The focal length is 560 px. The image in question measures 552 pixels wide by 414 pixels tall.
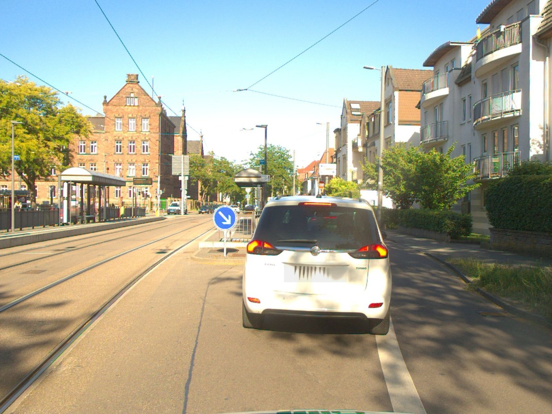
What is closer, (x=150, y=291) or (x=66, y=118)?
(x=150, y=291)

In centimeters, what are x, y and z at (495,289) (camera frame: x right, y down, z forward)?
(400, 144, 1004)

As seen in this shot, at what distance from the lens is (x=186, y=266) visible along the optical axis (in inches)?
558

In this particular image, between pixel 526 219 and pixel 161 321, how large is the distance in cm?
1298

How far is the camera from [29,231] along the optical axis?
2443 centimetres

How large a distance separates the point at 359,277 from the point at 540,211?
1168 centimetres

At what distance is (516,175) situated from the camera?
690 inches

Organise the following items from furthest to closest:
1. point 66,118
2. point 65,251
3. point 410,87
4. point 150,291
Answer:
point 66,118, point 410,87, point 65,251, point 150,291

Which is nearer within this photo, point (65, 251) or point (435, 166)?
point (65, 251)

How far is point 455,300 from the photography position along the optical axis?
9609mm

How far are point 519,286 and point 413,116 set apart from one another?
41575 millimetres

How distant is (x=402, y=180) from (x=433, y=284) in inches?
924

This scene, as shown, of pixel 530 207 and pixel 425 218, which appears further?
pixel 425 218

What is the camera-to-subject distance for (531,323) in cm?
767

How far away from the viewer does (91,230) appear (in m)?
28.8

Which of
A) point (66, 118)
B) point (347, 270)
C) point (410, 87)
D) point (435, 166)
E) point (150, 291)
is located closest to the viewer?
point (347, 270)

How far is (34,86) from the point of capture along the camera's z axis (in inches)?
2227

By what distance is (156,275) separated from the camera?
477 inches

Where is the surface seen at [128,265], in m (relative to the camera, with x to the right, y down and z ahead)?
(-3.71, 1.40, 14.18)

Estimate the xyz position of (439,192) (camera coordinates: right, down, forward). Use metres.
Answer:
(8.31, -0.69, 28.07)

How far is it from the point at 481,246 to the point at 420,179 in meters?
10.8

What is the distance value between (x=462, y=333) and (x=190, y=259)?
954cm

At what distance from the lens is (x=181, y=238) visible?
82.3 feet
